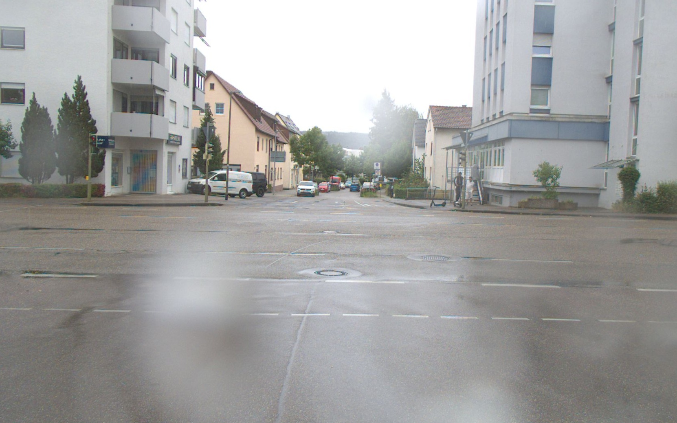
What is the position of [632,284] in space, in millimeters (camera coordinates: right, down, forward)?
(5773, 1370, 12740)

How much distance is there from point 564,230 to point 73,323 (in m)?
18.3

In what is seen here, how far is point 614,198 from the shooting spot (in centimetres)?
3505

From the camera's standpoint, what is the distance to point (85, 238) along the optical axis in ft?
61.4

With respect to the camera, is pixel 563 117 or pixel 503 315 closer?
pixel 503 315

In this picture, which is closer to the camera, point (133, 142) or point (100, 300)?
point (100, 300)

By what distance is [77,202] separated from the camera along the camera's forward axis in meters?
30.8

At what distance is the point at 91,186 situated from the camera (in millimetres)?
31419

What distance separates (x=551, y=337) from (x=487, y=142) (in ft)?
126

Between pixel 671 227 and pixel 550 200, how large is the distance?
30.8ft

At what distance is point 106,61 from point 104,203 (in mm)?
8465

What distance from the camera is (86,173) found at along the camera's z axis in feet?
109

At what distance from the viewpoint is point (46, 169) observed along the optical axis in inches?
1288

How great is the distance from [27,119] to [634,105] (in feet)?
104

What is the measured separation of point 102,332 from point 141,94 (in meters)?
34.0

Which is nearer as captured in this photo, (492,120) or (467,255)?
(467,255)

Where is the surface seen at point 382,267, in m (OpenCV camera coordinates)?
(0.96, 1.17, 14.33)

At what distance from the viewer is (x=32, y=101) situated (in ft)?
107

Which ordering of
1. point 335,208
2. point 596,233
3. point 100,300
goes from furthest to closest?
point 335,208 > point 596,233 > point 100,300

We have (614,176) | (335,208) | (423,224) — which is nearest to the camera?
(423,224)

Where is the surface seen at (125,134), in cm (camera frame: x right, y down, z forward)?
(-1163, -403, 3623)

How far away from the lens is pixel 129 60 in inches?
1541

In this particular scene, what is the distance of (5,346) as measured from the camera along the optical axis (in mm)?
7200
